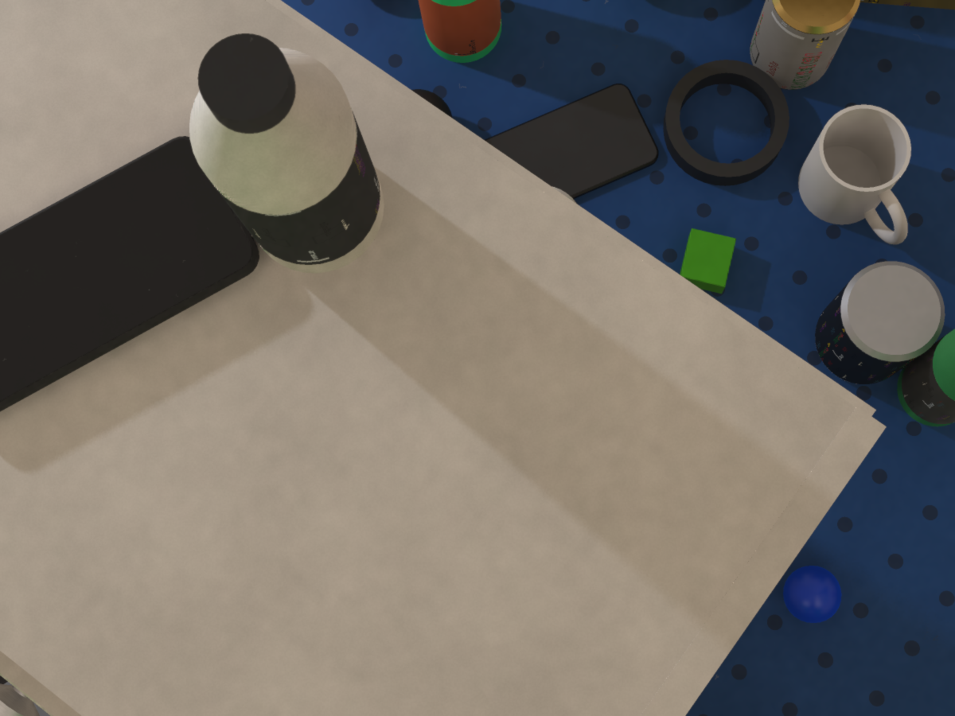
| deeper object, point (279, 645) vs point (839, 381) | Point (839, 381). |
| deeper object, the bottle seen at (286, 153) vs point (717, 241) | Point (717, 241). |
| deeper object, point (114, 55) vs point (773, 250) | Point (773, 250). |
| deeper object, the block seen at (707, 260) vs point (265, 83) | The block seen at (707, 260). |
